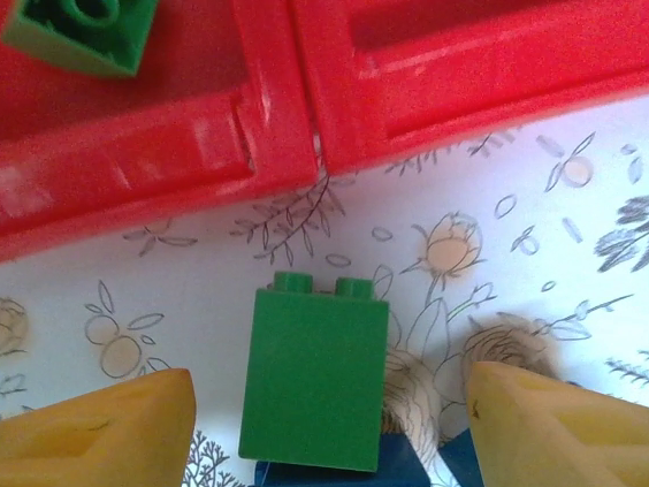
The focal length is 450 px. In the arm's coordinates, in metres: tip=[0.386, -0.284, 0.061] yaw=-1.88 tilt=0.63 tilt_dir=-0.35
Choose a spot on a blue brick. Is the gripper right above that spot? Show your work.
Blue brick: at (330, 482)
Where the gripper would land: (330, 381)
Offset right in the picture ≈ 0.000 m
Offset up in the picture ≈ -0.022 m
Picture right, in the arm's axes = (cos(yaw), sin(yaw)) = (cos(-1.88), sin(-1.88)) = (-0.304, -0.953)
Picture up, in the arm's axes = (-sin(yaw), cos(yaw)) = (0.953, -0.304)
Move = offset right * picture right + offset up * picture up = 0.000 * (-0.304, -0.953) + (-0.022) * (0.953, -0.304) = (-0.021, 0.007) m
New position = tip + move = (0.386, -0.284) + (-0.021, 0.007) = (0.365, -0.277) m
Distance to move = sqrt((-0.021)^2 + 0.007^2) = 0.022 m
Lined up (within 0.02 m)? 0.022 >= 0.02, so no
